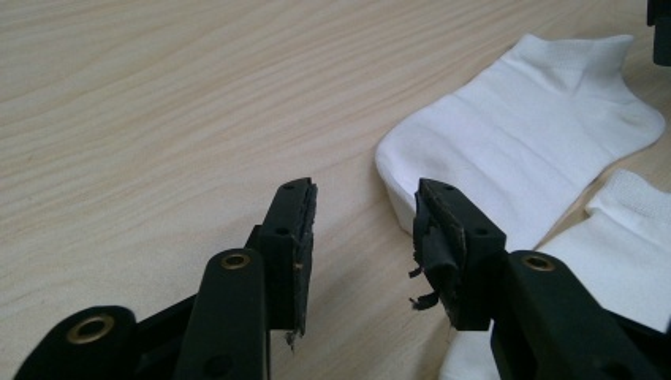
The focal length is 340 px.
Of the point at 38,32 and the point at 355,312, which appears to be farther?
the point at 38,32

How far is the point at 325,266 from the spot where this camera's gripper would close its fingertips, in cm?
3.3

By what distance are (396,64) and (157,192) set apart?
143 mm

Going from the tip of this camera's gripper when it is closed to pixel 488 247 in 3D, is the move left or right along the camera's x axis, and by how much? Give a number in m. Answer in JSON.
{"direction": "right", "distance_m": 0.023}

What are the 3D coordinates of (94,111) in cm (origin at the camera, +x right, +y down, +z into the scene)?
(-11.0, -3.6, 15.5)

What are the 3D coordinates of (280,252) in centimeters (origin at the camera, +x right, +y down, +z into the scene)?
(-1.2, 1.4, 7.6)

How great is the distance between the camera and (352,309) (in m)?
0.127

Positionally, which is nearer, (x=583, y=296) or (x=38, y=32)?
(x=583, y=296)

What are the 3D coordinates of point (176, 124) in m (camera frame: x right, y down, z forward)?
(-0.073, -0.030, 0.158)

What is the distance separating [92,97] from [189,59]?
4.9 cm

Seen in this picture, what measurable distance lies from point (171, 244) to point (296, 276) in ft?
0.248

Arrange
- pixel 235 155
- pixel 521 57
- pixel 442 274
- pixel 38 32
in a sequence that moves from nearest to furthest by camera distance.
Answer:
pixel 442 274, pixel 235 155, pixel 38 32, pixel 521 57

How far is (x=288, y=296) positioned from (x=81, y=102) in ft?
0.485

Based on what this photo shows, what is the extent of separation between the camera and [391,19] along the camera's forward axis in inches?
8.58

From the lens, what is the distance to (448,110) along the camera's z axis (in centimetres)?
18.2

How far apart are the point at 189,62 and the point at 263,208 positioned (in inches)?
3.68

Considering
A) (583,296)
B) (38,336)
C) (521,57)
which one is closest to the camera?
(583,296)

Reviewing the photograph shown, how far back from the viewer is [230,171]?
0.149 m

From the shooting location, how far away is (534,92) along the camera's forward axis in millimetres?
200

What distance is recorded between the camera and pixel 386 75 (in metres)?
0.191

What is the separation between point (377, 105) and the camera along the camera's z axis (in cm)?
17.9

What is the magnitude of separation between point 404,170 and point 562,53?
158 mm

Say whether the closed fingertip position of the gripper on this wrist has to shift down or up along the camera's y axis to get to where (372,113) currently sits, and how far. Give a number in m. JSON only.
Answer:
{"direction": "up", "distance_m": 0.047}

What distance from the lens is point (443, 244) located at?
0.084m

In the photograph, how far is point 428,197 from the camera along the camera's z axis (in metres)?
0.097

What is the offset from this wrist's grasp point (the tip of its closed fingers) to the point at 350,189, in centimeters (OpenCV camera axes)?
(-0.3, -0.8, 3.9)

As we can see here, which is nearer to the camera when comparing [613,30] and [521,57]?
[521,57]
